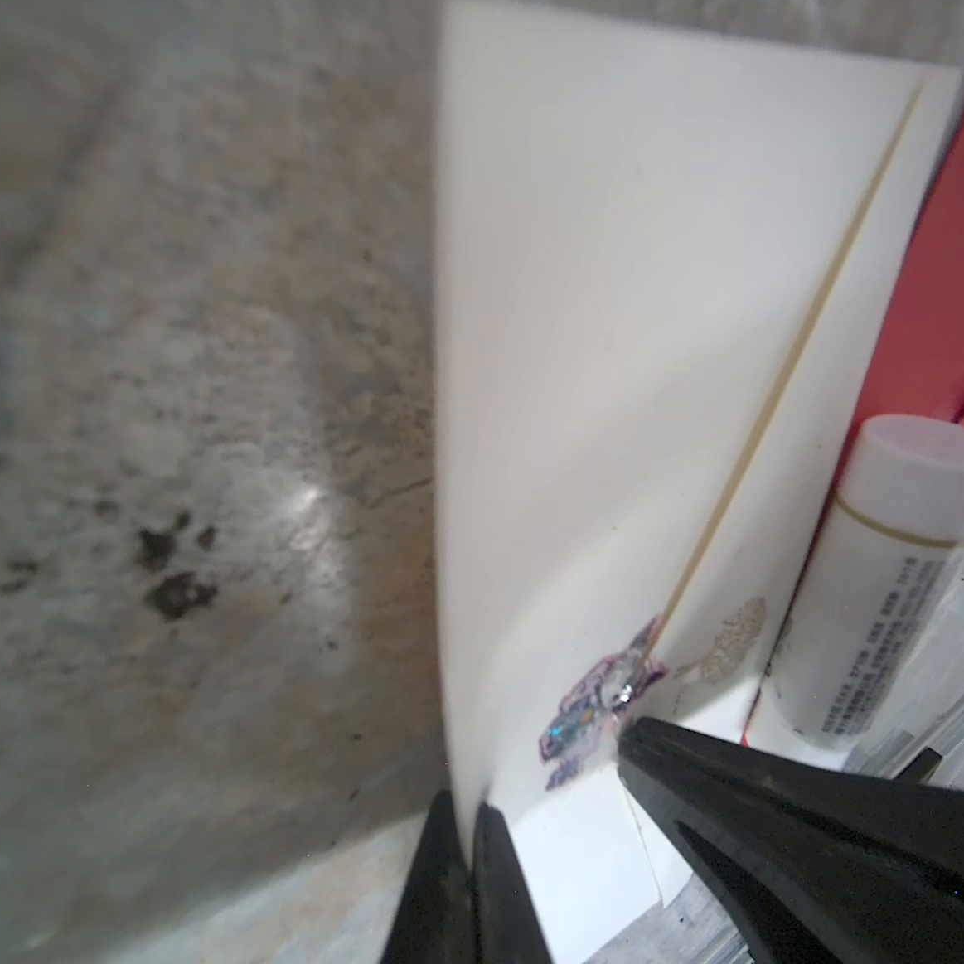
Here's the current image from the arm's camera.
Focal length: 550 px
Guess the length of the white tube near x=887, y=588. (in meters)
0.080
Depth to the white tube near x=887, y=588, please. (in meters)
0.119
